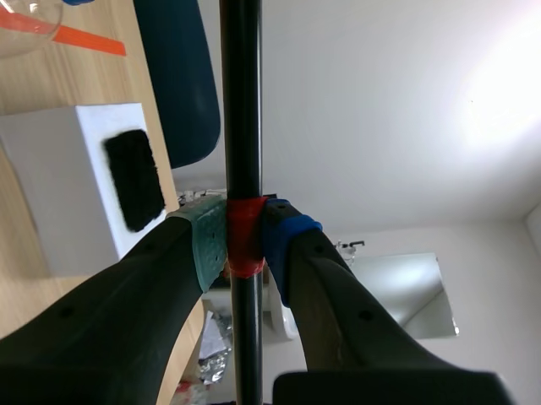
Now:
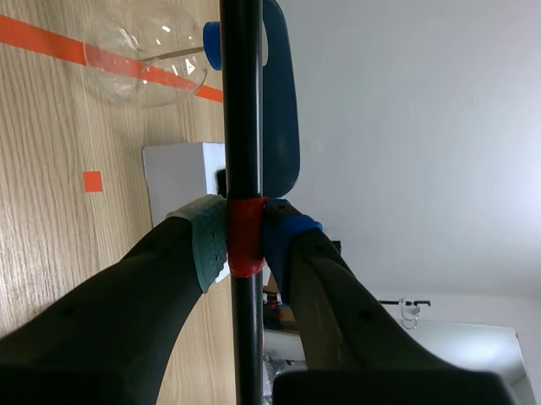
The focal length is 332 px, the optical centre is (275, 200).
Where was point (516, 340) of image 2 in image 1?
[436, 262]
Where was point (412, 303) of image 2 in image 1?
[348, 245]
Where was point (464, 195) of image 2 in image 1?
[389, 137]
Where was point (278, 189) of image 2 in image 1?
[199, 149]
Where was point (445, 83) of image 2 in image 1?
[366, 23]
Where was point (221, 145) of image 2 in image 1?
[107, 106]
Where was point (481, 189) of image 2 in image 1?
[404, 130]
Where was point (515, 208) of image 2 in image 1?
[433, 146]
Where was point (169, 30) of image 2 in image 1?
out of view
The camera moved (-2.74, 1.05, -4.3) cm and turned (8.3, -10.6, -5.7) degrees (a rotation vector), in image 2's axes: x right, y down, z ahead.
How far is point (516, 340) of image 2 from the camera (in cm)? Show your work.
Match in image 1: (436, 262)
Lens distortion: small
With the camera's turn undone = (436, 262) rotated by (-8.3, 10.6, 5.7) degrees = (519, 347)
Shift in y = 347 - 340 = 7 px, too small to triangulate
Estimated depth ≈ 197.7 cm
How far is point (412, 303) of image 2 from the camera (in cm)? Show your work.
Match in image 1: (348, 245)
Lens distortion: small
With the camera's turn undone = (348, 245) rotated by (-8.3, 10.6, 5.7) degrees = (412, 311)
Shift in y = 311 - 303 = 8 px, too small to triangulate
Estimated depth ≈ 210.4 cm
